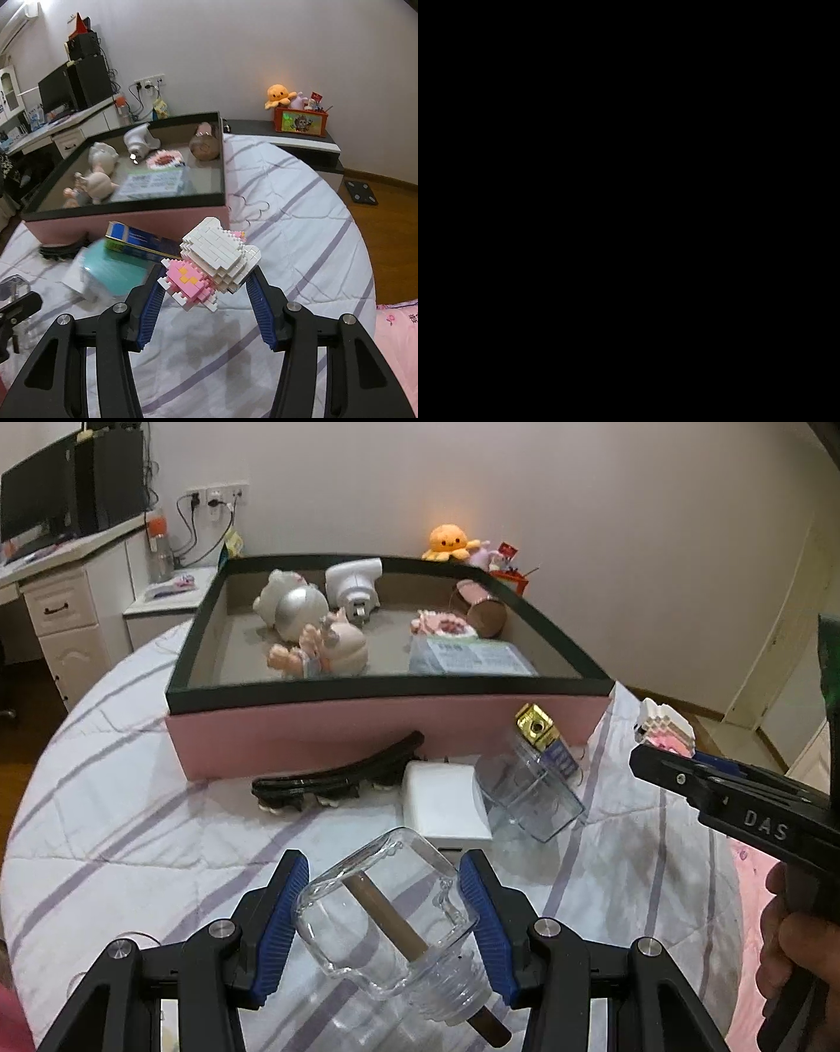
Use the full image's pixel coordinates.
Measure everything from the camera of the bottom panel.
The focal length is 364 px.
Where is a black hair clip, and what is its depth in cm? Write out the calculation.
Position in the image: (337, 776)
Endpoints: (258, 804), (416, 756)
Apparent size = √((416 − 258)² + (804 − 756)²) = 165 px
True size ≈ 8.8 cm
Depth = focal length × true size / apparent size = 364 × 8.8 / 165 = 19.4 cm
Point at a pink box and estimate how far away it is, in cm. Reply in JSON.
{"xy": [365, 730], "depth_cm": 19.0}
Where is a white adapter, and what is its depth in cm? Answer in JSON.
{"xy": [443, 804], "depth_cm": 17.3}
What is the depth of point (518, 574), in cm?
116.8
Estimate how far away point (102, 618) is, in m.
0.800
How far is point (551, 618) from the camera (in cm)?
148.7
